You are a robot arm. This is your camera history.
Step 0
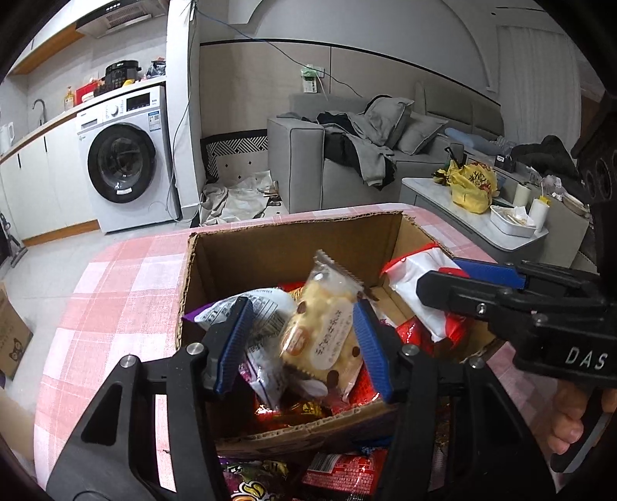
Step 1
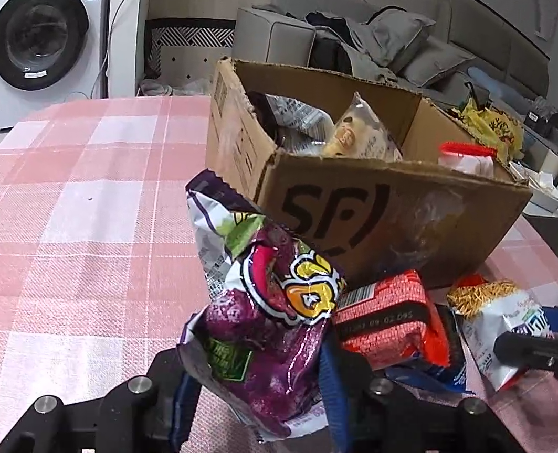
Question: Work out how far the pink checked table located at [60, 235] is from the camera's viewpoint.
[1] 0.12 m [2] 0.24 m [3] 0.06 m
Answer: 2

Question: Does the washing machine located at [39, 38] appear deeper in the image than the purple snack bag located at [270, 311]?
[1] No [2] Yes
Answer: 2

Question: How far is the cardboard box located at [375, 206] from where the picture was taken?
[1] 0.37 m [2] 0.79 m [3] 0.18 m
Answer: 3

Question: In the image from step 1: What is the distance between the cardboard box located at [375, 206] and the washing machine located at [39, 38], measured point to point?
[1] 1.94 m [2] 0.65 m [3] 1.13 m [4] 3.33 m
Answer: 1

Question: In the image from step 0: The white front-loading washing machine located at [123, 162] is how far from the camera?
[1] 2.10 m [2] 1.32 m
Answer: 2

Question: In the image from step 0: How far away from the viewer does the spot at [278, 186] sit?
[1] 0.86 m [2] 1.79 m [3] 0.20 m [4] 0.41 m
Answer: 2

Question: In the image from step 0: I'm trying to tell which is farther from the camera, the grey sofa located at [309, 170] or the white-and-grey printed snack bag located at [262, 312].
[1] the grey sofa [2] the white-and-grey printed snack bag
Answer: 1

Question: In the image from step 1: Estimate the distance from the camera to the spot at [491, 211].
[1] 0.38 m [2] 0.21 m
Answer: 2

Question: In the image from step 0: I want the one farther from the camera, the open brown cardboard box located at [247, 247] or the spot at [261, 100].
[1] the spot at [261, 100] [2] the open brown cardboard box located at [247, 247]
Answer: 1

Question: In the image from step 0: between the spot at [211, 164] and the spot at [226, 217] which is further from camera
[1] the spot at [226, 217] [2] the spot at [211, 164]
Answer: 2

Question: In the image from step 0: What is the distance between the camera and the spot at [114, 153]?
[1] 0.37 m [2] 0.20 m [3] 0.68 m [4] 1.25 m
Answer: 4

